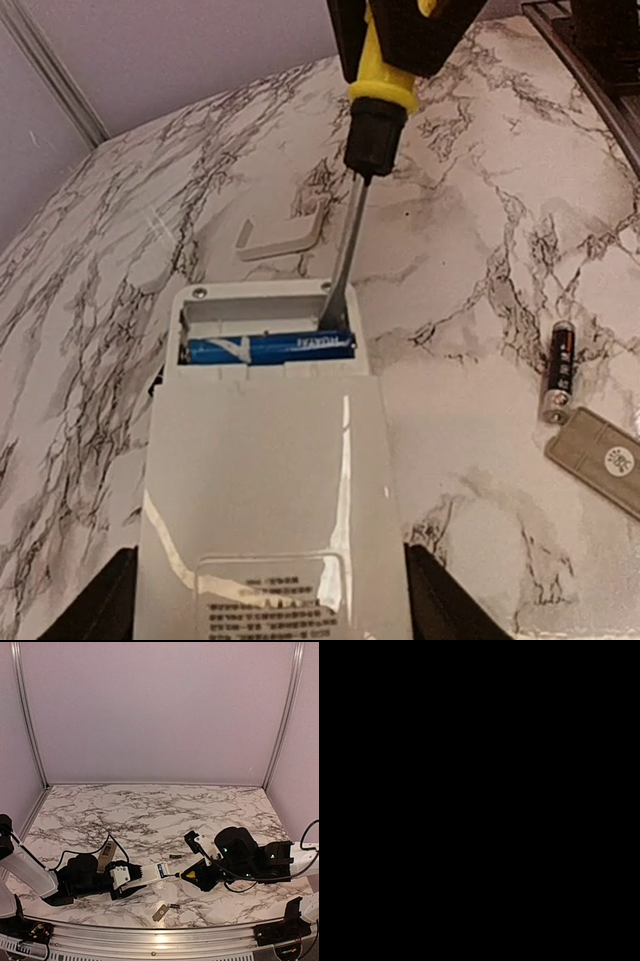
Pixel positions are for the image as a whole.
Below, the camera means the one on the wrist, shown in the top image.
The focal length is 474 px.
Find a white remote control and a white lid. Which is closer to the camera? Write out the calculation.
White remote control: at (266, 486), depth ~ 9.4 cm
White lid: at (280, 239), depth ~ 29.6 cm
Comparison: 9.4 < 29.6
Answer: white remote control
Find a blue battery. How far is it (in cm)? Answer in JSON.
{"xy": [266, 348], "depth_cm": 11.9}
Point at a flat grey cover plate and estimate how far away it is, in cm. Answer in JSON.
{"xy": [622, 465], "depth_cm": 12.4}
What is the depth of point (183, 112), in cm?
64.0
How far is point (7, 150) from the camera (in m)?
0.64
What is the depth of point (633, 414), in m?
0.13
